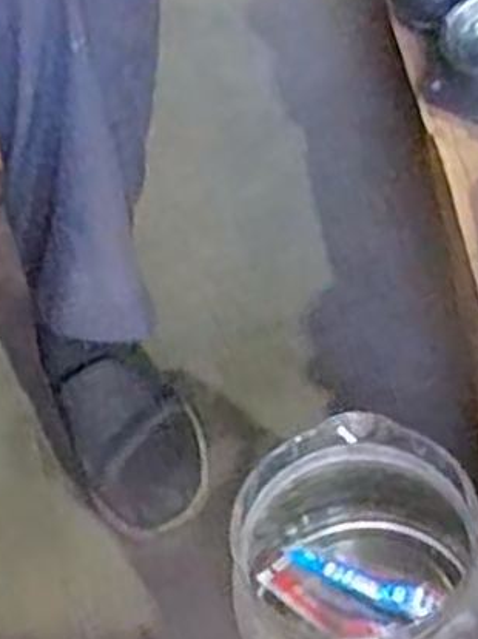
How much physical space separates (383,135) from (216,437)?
0.388m

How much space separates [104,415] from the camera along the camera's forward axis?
0.852m

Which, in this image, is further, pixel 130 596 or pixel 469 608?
pixel 130 596

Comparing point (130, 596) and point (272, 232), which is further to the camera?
point (272, 232)

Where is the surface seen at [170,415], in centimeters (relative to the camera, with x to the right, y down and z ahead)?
(-5.3, 7.5, 86.4)

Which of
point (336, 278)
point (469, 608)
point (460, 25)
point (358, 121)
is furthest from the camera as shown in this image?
point (358, 121)

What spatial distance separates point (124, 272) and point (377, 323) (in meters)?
0.281

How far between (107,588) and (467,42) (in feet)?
1.698

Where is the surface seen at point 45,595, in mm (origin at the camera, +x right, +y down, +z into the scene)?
(-144, 204, 824)

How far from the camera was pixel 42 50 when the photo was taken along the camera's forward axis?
2.189 ft

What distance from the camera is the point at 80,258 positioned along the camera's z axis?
738mm

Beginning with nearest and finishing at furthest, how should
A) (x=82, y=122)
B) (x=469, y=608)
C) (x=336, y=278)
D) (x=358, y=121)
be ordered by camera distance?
(x=469, y=608), (x=82, y=122), (x=336, y=278), (x=358, y=121)

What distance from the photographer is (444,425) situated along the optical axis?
87.4 centimetres

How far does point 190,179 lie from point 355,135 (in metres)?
0.170

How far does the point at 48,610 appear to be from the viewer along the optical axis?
0.815 m

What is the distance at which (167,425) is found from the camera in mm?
860

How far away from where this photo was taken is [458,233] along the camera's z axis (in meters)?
0.864

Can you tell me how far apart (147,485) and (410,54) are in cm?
42.7

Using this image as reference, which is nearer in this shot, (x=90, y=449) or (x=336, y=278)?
(x=90, y=449)

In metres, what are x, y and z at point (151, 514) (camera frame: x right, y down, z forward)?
(-0.065, 0.145, 0.823)

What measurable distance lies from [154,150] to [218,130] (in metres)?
0.068

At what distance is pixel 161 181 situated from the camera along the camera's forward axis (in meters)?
1.131

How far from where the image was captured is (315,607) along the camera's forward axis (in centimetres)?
71.7
